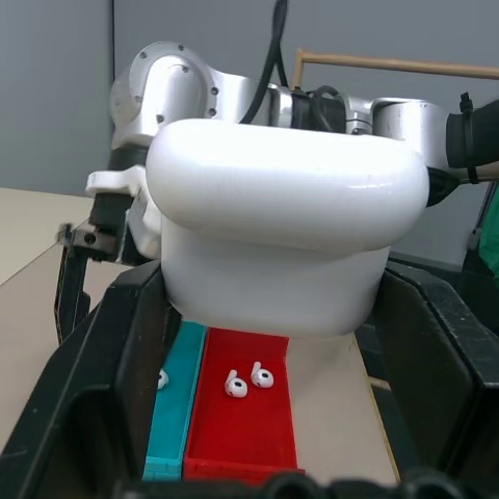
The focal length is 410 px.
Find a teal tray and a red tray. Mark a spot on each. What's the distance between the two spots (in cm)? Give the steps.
Teal tray: at (174, 400), depth: about 30.3 cm
Red tray: at (241, 437), depth: about 27.7 cm
Gap in the image plane: about 5.2 cm
Depth gap = 30.3 - 27.7 = 2.6 cm
Straight-line distance = sqrt(gap in the image plane^2 + depth gap^2) = sqrt(5.2^2 + 2.6^2) = 5.8 cm
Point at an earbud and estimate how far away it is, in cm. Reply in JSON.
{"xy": [234, 387], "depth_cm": 31.0}
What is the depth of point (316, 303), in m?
0.090
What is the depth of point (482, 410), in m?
0.060
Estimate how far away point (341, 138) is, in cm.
7.7
